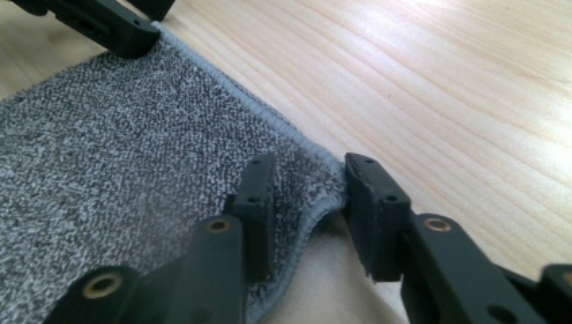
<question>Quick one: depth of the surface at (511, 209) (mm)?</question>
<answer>108 mm</answer>
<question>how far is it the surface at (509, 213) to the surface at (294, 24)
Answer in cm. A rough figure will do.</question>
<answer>14 cm</answer>
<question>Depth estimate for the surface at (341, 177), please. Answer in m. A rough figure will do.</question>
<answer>0.09 m</answer>
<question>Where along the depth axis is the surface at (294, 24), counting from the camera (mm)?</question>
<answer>172 mm</answer>
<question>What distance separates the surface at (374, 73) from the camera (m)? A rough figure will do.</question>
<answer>0.15 m</answer>
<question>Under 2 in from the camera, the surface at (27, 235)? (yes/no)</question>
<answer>no</answer>
